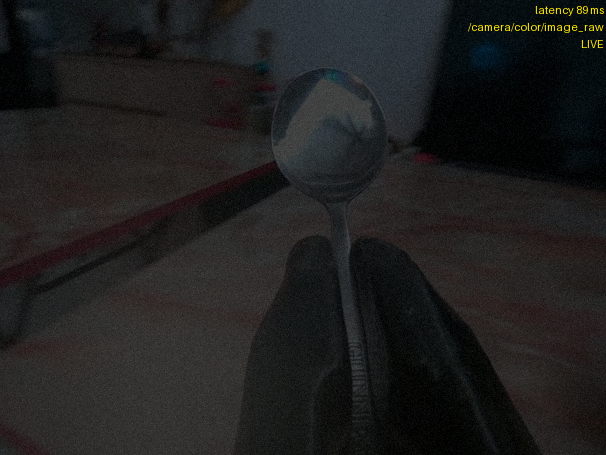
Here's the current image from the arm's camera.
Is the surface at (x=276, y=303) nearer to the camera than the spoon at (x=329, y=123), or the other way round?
the surface at (x=276, y=303)

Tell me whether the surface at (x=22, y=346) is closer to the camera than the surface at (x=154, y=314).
yes

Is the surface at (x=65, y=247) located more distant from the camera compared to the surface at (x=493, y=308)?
yes

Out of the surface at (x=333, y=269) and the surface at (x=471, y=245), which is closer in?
the surface at (x=333, y=269)

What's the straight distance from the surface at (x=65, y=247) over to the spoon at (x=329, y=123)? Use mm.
361 mm

